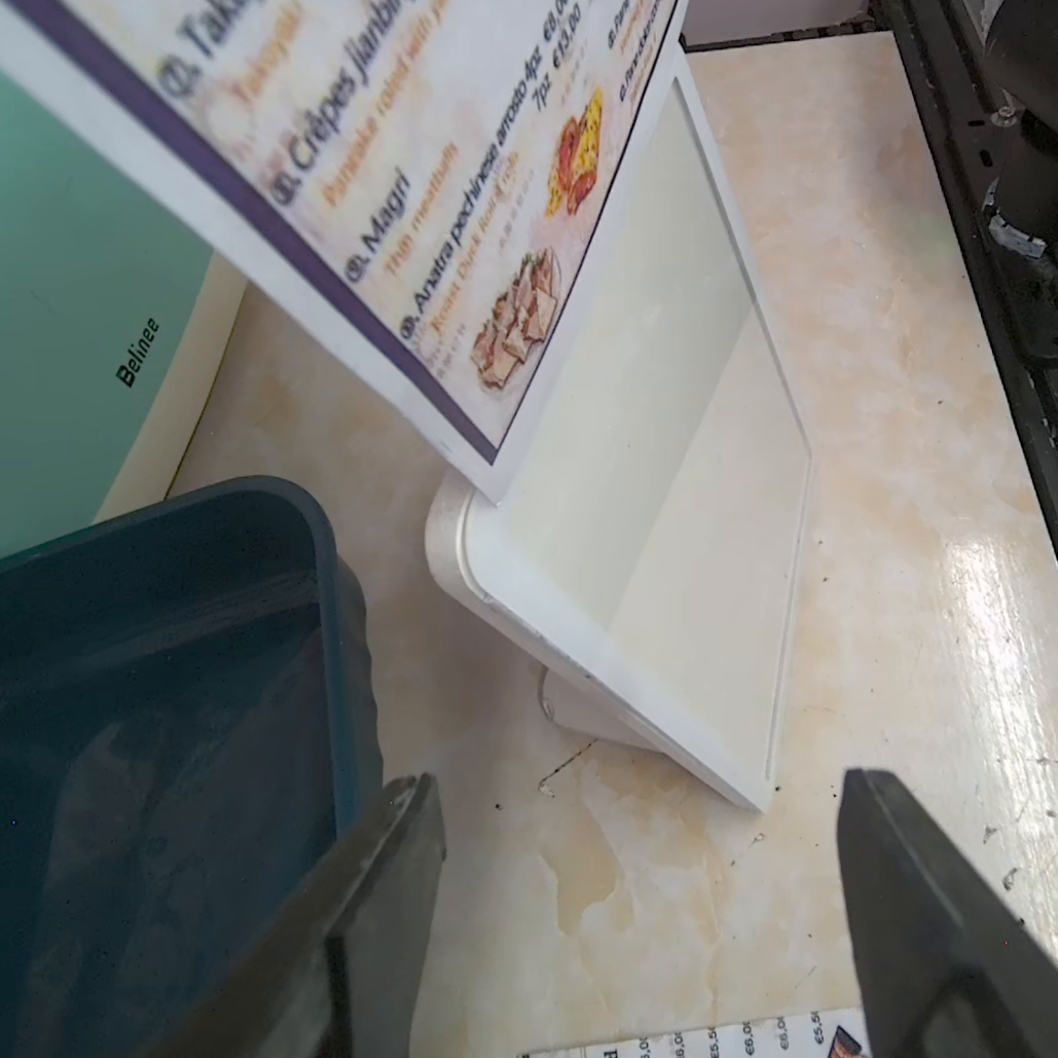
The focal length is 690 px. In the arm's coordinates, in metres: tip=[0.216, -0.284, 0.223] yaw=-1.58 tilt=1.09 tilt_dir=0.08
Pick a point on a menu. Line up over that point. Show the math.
Menu: at (373, 21)
Spot straight below the gripper: (720, 902)
Error right in the image ~ -0.024 m
Error up in the image ~ 0.078 m
Image right, in the arm's axes = (cos(yaw), sin(yaw)) = (cos(-1.58), sin(-1.58)) = (-0.009, -1.000)
Image up, in the arm's axes = (-sin(yaw), cos(yaw)) = (1.000, -0.009)
Move = error right * image right + error up * image up = -0.024 * (-0.009, -1.000) + 0.078 * (1.000, -0.009) = (0.078, 0.023) m
Target = tip + move = (0.216, -0.284) + (0.078, 0.023) = (0.294, -0.261) m
Length of the move = sqrt(0.078**2 + 0.023**2) = 0.081 m
Lined up to begin with (within 0.02 m)? 0.081 >= 0.02, so no
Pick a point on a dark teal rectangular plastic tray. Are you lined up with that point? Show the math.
Dark teal rectangular plastic tray: at (38, 792)
Spot straight below the gripper: (720, 902)
Error right in the image ~ -0.318 m
Error up in the image ~ 0.043 m
Image right, in the arm's axes = (cos(yaw), sin(yaw)) = (cos(-1.58), sin(-1.58)) = (-0.009, -1.000)
Image up, in the arm's axes = (-sin(yaw), cos(yaw)) = (1.000, -0.009)
Move = error right * image right + error up * image up = -0.318 * (-0.009, -1.000) + 0.043 * (1.000, -0.009) = (0.046, 0.318) m
Target = tip + move = (0.216, -0.284) + (0.046, 0.318) = (0.262, 0.034) m
Length of the move = sqrt(0.046**2 + 0.318**2) = 0.321 m
Lined up (within 0.02 m)? 0.321 >= 0.02, so no
